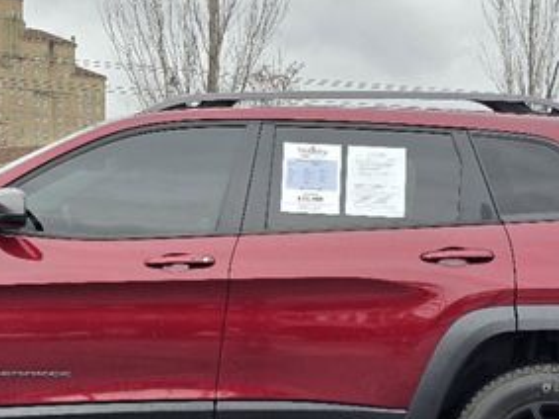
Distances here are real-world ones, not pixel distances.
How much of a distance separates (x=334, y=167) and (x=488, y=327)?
87 cm

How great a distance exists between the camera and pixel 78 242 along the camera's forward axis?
4.73 meters

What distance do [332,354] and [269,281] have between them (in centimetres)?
36

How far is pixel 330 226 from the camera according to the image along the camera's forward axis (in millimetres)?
4795

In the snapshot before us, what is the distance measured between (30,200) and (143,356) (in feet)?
2.58

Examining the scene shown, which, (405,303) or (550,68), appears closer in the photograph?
(405,303)

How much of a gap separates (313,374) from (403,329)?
1.25 feet

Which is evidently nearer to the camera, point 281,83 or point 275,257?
point 275,257

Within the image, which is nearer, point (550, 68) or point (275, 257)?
point (275, 257)

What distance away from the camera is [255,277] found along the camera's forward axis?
465 cm

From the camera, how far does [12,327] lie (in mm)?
4639

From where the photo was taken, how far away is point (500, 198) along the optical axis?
16.1ft

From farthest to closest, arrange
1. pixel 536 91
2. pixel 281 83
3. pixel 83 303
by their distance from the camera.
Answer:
pixel 281 83, pixel 536 91, pixel 83 303

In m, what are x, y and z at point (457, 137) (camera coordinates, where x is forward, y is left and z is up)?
(5.02, -0.70, 0.28)

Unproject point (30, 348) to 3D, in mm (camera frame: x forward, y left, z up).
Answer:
(4638, 952, -531)

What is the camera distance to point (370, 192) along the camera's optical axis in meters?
4.87

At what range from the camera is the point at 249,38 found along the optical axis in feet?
68.5

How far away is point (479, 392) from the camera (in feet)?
15.7

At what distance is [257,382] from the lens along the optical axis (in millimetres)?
4662

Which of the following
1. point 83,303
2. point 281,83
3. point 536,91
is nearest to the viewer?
point 83,303

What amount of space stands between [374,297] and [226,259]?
1.89ft

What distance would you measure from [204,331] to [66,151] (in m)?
0.94

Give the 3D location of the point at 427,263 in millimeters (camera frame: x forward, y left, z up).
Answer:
(4706, -557, -207)
